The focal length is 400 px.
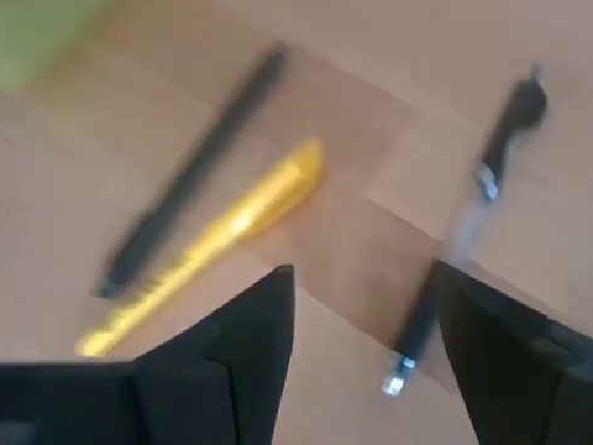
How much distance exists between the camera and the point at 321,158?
184mm

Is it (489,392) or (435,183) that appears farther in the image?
(435,183)

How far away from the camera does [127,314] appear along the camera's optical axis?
0.606 ft

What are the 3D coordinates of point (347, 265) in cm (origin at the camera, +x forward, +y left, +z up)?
(17.2, -2.2, -1.8)

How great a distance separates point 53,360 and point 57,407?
189 millimetres

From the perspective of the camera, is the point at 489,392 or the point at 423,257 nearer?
the point at 489,392

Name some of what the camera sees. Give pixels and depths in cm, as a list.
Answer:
- clip (488, 183): 16.4 cm

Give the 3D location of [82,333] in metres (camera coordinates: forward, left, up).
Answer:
(0.195, 0.099, -0.051)

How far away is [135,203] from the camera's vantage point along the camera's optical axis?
20.5 cm

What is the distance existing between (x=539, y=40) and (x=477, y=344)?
0.163 meters

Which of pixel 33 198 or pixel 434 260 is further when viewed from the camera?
pixel 33 198

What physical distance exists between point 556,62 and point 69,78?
0.828ft

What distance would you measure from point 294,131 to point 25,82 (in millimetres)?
166

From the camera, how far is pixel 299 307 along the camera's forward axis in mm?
173

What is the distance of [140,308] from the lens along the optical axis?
0.184 meters

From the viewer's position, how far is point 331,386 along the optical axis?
16.2 centimetres

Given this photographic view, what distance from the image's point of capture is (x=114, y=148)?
216 millimetres

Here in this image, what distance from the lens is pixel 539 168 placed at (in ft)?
0.531
